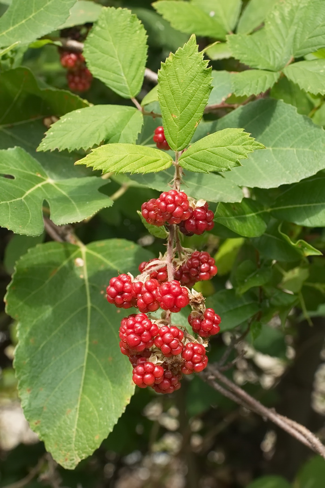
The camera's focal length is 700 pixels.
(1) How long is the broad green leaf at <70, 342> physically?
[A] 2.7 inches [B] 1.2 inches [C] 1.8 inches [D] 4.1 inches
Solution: D
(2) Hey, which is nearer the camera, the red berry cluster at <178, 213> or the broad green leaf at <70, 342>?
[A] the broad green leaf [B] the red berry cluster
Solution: B
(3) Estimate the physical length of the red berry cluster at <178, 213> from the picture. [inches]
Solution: 1.1 inches
